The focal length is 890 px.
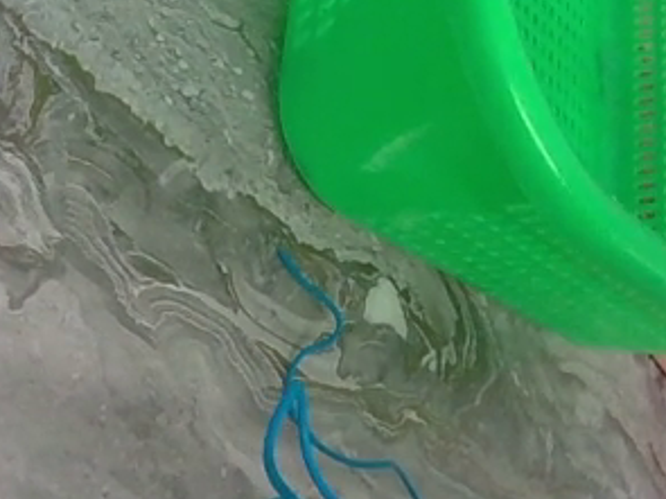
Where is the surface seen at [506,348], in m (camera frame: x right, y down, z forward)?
(0.065, 0.038, 0.346)

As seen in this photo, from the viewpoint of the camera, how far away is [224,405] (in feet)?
0.780

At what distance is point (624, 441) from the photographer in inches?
15.69

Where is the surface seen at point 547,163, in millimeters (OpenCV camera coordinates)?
(44, -17, 194)

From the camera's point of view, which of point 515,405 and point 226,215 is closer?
point 226,215

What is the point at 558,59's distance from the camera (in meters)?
0.415

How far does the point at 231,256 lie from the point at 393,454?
87mm

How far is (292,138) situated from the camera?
0.878ft

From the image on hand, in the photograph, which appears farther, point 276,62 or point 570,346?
point 570,346

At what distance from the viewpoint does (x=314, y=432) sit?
261 millimetres

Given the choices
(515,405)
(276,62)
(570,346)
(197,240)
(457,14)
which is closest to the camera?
(457,14)

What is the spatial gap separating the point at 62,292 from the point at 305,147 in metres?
0.088

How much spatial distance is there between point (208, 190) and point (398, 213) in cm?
5.5

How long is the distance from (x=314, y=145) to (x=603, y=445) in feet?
0.681

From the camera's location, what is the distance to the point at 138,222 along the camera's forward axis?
0.755ft

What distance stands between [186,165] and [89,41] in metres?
0.041

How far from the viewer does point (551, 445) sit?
355 millimetres

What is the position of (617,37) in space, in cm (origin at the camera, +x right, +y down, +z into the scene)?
(13.2, -9.8, 44.6)

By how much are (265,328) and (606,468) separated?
19.9cm

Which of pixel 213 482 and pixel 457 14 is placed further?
pixel 213 482

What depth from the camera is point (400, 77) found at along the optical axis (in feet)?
0.725

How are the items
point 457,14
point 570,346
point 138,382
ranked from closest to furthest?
point 457,14
point 138,382
point 570,346

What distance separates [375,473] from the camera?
0.907 ft
